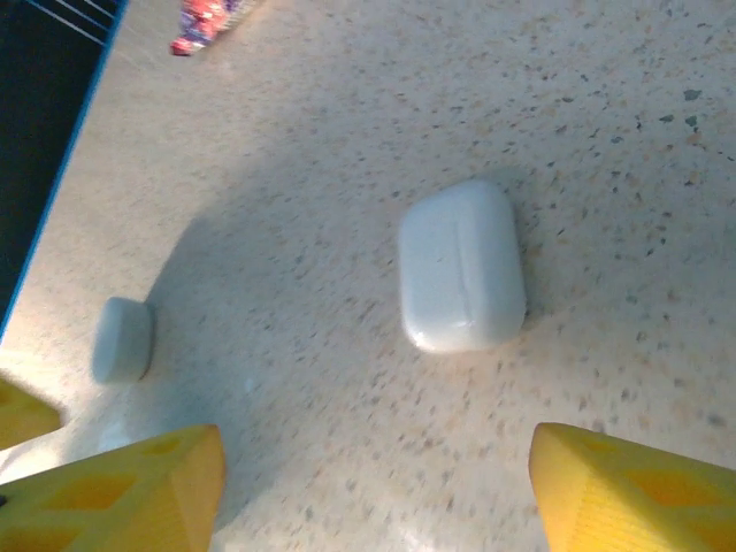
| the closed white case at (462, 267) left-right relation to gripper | right |
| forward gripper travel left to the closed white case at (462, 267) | 6.7 centimetres |
